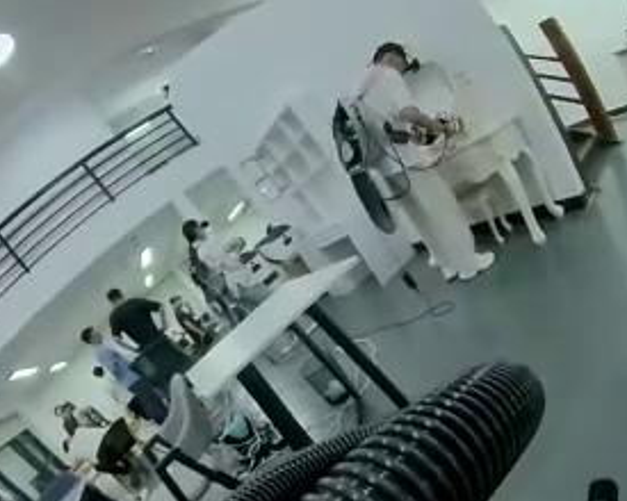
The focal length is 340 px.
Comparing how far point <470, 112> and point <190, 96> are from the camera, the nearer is point <470, 112>.
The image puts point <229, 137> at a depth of 15.0 ft.
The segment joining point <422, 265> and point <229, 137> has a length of 9.8 ft.
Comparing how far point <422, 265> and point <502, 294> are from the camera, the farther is point <422, 265>.
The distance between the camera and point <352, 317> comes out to 10.0 ft.
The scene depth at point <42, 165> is 14.1 ft.
